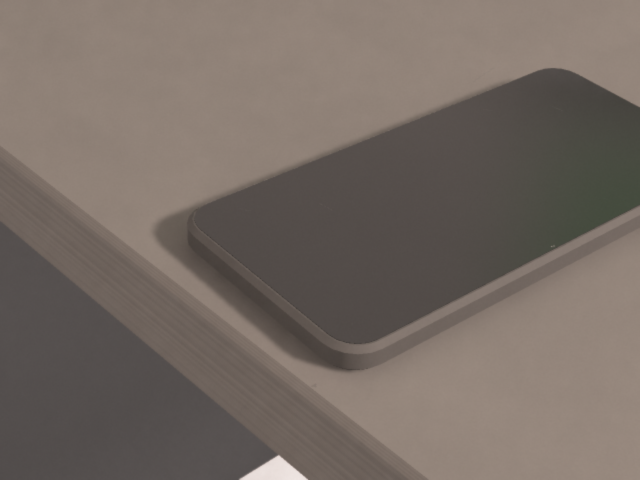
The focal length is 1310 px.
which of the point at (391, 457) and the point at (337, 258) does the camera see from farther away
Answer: the point at (337, 258)
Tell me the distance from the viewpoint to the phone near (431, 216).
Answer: approx. 14.2in
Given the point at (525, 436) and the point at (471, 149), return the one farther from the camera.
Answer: the point at (471, 149)
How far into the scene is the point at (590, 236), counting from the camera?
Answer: approx. 14.1in
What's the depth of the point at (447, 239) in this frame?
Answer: approx. 13.9in
